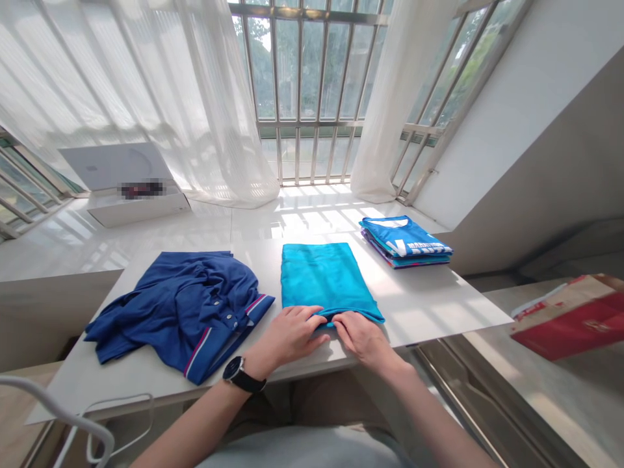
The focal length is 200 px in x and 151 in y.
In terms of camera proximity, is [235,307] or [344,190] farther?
[344,190]

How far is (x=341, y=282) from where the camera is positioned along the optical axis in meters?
0.531

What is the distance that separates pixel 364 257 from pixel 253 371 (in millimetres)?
456

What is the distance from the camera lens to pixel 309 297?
482 mm

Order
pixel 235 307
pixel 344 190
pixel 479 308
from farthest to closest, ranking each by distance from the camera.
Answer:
pixel 344 190, pixel 479 308, pixel 235 307

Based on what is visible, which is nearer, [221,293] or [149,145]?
[221,293]

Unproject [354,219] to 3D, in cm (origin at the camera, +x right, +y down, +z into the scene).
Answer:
(19.3, -8.6, 95.1)

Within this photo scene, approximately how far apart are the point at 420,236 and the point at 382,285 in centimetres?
21.6

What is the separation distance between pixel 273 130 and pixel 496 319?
3.976 ft

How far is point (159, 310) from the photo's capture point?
411 millimetres

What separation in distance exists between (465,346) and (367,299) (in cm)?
54.9

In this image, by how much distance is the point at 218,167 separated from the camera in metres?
0.941

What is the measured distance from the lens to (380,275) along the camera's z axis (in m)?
0.578

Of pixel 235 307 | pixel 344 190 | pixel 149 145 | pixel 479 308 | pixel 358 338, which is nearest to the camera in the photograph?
pixel 358 338

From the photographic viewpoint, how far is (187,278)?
0.482 m

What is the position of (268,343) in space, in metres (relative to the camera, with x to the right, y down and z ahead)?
(-0.073, 0.238, 0.328)

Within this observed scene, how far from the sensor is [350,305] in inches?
18.19

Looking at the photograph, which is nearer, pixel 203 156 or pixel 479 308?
pixel 479 308

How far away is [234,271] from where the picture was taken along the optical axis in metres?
0.508

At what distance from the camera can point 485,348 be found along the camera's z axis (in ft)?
2.228

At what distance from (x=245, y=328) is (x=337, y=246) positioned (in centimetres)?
38.3

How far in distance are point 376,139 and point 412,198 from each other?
0.423m

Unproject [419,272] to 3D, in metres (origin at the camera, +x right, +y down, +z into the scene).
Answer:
(0.301, 0.142, 0.592)
